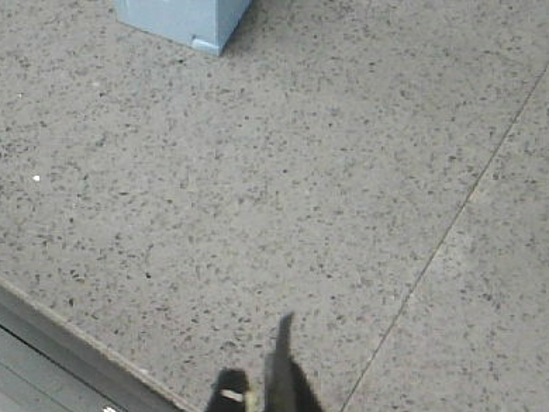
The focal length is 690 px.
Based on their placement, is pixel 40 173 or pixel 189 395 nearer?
pixel 189 395

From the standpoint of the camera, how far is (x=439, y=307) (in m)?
0.309

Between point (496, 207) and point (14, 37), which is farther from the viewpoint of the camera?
point (14, 37)

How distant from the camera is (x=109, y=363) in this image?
0.295 m

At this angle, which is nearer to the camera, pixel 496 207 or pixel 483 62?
pixel 496 207

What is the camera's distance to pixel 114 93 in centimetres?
36.0

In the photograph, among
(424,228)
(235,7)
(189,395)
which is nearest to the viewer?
(189,395)

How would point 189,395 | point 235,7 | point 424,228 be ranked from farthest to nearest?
1. point 235,7
2. point 424,228
3. point 189,395

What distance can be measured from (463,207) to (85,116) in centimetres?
19.3

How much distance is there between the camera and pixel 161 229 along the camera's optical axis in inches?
12.58

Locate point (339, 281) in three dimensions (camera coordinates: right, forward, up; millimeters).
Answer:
(29, 312, -34)

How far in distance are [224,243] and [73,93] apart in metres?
0.118

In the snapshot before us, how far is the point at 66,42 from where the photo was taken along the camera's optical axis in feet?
1.234

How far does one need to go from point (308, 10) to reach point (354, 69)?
4.9 centimetres

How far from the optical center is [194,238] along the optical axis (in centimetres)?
31.9

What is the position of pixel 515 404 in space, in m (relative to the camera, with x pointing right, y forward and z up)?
(0.099, 0.288, -0.082)

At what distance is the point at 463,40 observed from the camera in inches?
15.63

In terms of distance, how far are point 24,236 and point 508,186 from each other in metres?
0.232

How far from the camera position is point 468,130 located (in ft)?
1.191

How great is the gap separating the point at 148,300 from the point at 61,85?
0.133m

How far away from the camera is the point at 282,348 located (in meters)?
0.119

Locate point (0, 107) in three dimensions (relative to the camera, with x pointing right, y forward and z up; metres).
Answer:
(-0.139, 0.350, 0.050)

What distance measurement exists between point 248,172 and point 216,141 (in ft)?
0.080
